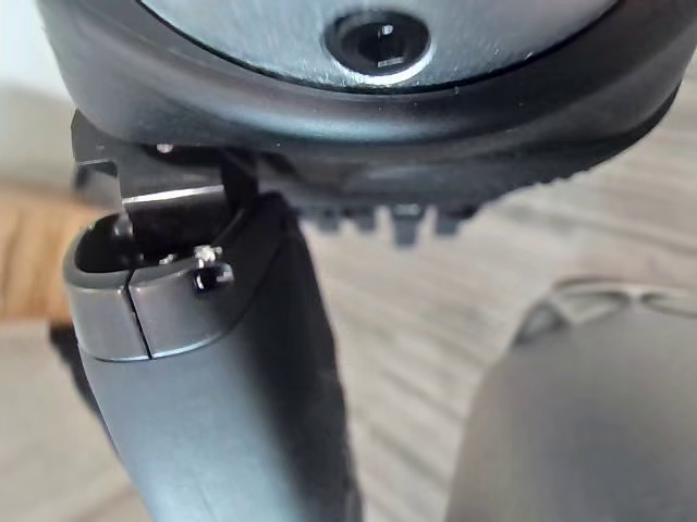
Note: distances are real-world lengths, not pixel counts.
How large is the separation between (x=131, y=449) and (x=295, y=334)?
43 mm

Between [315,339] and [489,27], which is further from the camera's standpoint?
[315,339]

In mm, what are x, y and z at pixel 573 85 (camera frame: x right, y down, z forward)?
(36, -30, 54)

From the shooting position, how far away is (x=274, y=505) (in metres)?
0.062

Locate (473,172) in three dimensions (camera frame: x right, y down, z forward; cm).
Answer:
(2.3, -1.8, 6.3)

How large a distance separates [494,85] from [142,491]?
106 millimetres

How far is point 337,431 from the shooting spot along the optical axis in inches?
2.98

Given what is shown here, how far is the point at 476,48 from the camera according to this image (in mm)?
50

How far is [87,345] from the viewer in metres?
0.063

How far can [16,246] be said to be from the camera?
103.2 centimetres

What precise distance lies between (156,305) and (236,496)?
1.48 inches

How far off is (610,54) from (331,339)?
2.93 inches

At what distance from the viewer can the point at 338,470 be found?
7.4 cm

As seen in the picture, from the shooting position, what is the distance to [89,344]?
63mm

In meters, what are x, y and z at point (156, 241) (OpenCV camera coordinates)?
(-0.036, -0.004, 0.060)

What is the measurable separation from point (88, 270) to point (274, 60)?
5.4cm

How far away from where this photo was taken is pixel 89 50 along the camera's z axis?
4.7cm

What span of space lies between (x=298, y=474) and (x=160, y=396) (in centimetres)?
3.1

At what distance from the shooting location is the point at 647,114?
0.061 metres
